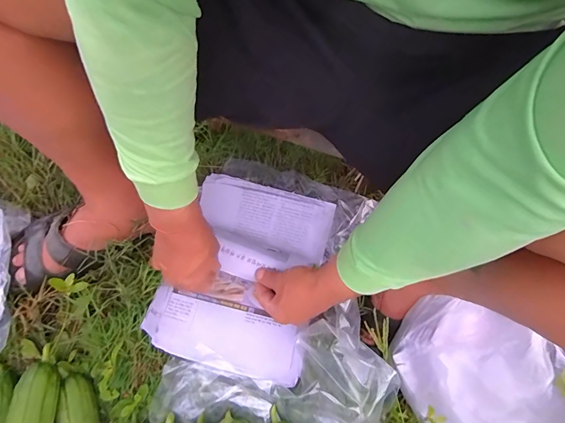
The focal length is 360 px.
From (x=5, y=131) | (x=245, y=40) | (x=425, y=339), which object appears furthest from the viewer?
(x=5, y=131)

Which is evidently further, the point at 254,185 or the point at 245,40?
the point at 254,185

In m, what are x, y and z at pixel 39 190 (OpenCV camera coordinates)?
(-0.407, -0.036, 0.597)

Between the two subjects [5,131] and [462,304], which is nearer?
[462,304]

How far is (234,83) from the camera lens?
346 mm

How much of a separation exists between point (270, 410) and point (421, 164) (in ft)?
1.354

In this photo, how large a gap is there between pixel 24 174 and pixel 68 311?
24.2 centimetres

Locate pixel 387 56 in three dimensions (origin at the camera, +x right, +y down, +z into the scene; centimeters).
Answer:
(9.4, -13.8, 31.8)

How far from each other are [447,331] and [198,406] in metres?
0.359

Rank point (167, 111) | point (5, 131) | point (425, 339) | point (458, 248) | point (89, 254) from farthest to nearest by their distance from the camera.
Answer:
point (5, 131) > point (89, 254) > point (425, 339) > point (167, 111) > point (458, 248)

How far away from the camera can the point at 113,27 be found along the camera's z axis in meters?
0.236

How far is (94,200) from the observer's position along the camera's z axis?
0.492 m

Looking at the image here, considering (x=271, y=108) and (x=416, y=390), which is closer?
(x=271, y=108)

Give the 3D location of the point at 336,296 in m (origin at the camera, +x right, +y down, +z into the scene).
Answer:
(0.065, 0.102, 0.426)

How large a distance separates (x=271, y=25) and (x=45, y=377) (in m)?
0.507

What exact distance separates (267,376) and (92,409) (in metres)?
0.240

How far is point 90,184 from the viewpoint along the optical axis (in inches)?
18.35

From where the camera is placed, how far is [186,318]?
531mm

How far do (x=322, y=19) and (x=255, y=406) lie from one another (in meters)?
0.499

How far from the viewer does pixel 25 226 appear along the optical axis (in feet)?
1.905

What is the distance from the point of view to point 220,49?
1.083 ft

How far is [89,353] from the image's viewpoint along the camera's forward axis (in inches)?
20.43

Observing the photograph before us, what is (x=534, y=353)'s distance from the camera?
40.3cm
